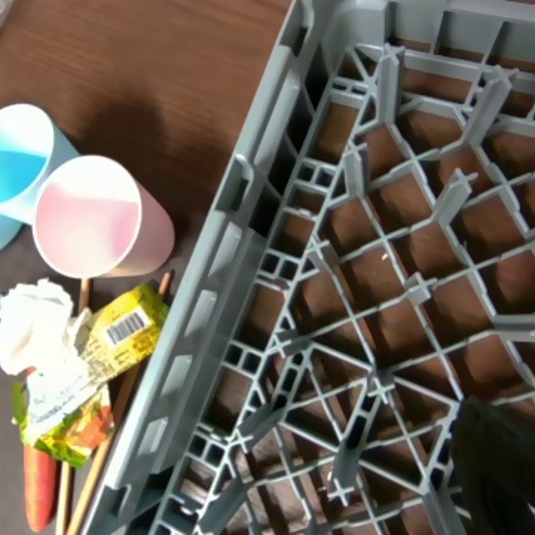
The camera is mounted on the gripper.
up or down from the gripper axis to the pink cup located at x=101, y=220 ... Down
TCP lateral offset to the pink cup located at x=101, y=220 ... Left by 7.5 centimetres
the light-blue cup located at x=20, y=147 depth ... 34.9 centimetres
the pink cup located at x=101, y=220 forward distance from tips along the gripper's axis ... 24.3 centimetres
